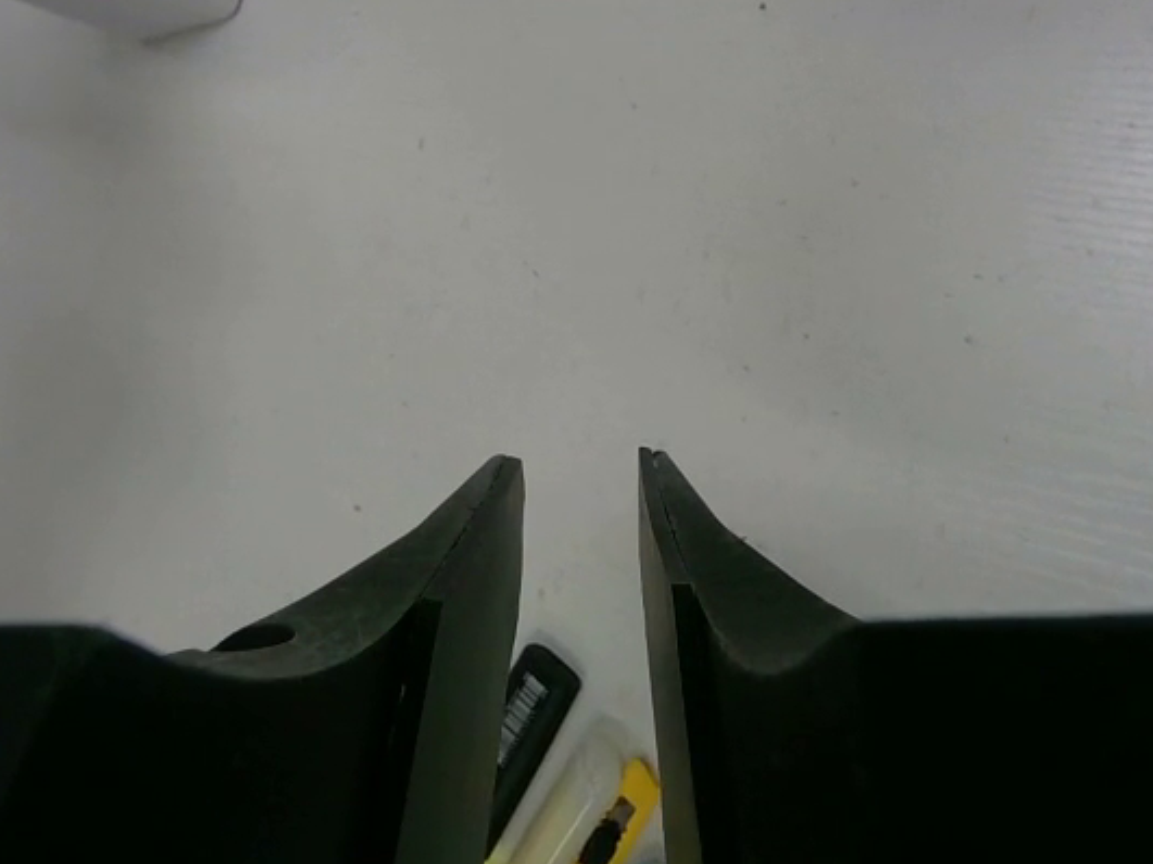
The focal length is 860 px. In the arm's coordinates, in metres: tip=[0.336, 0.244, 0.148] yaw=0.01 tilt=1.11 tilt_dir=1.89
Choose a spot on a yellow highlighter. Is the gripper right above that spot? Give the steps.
Yellow highlighter: at (617, 832)
Going straight down, the gripper lands at: (808, 476)
Gap right in the image ≈ -0.064 m
Gap up in the image ≈ -0.110 m
Image right, in the arm's axes = (cos(yaw), sin(yaw)) = (cos(0.01), sin(0.01)) = (1.000, 0.010)
Image up, in the arm's axes = (-sin(yaw), cos(yaw)) = (-0.010, 1.000)
Move = gap right · image right + gap up · image up = -0.064 · (1.000, 0.010) + (-0.110) · (-0.010, 1.000) = (-0.063, -0.111) m
New position = tip + move = (0.336, 0.244) + (-0.063, -0.111) = (0.273, 0.133) m
Length of the move = √((-0.063)² + (-0.111)²) = 0.128 m
Lined up (within 0.02 m)? 0.128 ≥ 0.02, so no
